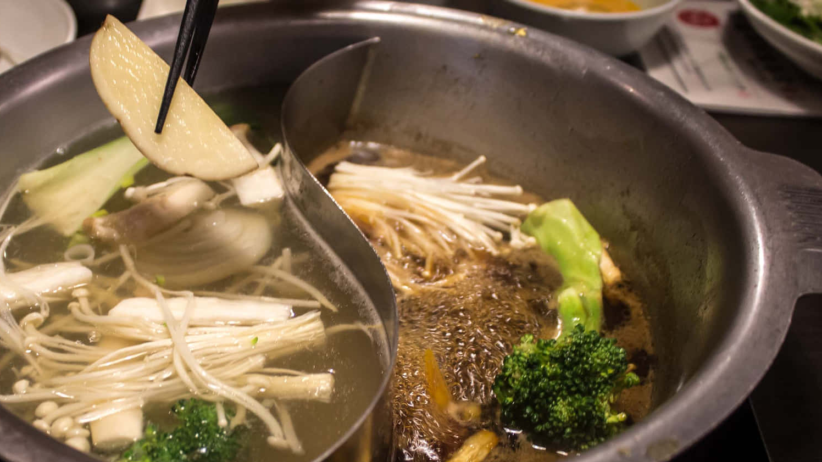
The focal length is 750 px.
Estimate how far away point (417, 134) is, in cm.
37.6
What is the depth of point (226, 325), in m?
0.282
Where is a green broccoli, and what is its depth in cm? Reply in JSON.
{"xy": [564, 388], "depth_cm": 24.2}
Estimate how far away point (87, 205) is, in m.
0.320
